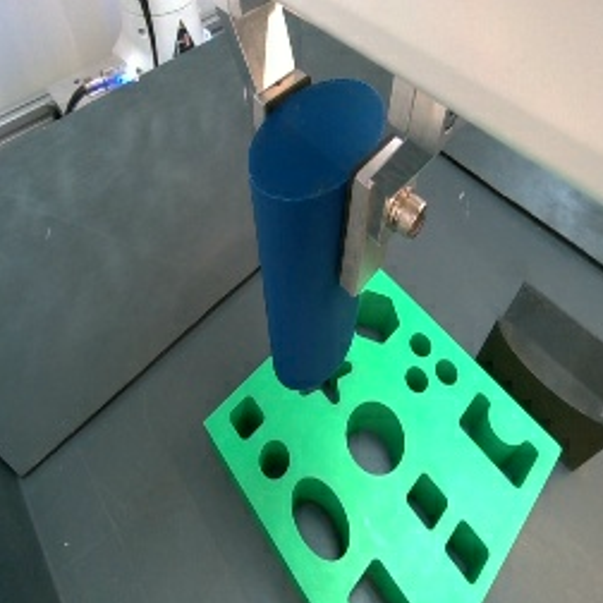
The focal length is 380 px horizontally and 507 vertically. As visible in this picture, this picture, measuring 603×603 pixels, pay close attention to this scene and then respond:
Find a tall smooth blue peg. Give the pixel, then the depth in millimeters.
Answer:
[307, 238], 124 millimeters

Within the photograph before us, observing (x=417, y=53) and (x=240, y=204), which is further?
(x=240, y=204)

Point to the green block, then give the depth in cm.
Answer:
(391, 489), 31.3 cm

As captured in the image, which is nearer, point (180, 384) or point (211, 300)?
point (180, 384)

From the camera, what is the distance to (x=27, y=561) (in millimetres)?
307

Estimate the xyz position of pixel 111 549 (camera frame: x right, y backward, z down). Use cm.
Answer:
(-17.3, -33.3, 16.9)

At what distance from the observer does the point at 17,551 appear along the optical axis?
0.304 metres

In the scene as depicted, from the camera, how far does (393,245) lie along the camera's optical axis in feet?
1.686

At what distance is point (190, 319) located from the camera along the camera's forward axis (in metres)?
0.442

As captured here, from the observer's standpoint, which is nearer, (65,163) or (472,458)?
(472,458)

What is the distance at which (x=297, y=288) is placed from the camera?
140mm

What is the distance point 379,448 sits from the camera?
1.247 feet

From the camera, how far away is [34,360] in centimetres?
41.8

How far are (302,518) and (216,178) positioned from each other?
391mm

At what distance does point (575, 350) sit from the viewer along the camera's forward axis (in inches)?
15.93

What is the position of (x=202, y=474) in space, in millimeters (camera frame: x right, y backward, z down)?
(-98, -366, 129)

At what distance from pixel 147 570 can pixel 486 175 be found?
0.588 meters

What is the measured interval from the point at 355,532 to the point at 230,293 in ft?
0.857

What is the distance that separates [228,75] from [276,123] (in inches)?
25.81
